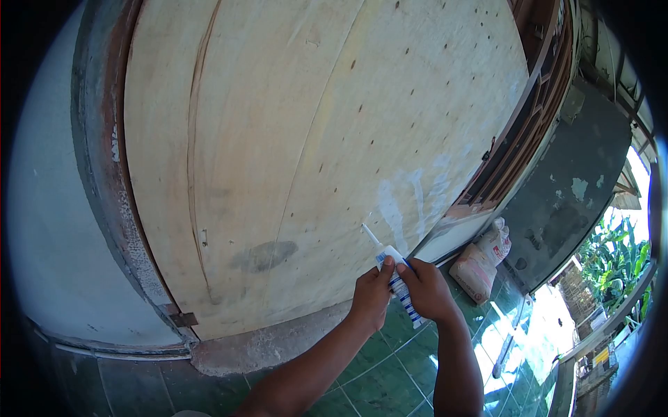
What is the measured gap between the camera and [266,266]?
366 mm

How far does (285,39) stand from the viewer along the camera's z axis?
0.132m

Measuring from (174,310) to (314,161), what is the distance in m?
0.422

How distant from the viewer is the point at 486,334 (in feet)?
3.381

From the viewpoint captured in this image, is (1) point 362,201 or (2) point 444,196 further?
(2) point 444,196

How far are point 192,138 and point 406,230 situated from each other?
0.568m

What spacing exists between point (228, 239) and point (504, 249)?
2097 mm

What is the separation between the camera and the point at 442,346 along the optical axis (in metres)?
0.282

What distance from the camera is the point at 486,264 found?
1.392m

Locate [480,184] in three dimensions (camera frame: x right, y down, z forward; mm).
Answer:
(641, -116, 789)

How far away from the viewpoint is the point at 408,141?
1.018 feet

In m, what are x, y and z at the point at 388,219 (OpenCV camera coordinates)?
(0.122, 0.018, 0.479)

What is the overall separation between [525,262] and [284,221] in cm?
269.6

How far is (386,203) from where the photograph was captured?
0.416 metres

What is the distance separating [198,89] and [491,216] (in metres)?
2.172

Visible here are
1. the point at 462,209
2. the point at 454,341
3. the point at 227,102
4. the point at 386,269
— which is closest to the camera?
the point at 227,102

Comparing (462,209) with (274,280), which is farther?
(462,209)

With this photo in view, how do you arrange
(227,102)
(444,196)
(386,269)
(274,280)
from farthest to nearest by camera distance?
(444,196) > (274,280) > (386,269) > (227,102)

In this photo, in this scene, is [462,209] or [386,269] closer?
[386,269]

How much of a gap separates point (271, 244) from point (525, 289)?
2857 mm

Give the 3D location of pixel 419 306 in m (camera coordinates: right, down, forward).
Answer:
(0.141, 0.160, 0.314)

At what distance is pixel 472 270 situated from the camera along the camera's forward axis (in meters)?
1.266

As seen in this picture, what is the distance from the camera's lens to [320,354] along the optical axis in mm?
293
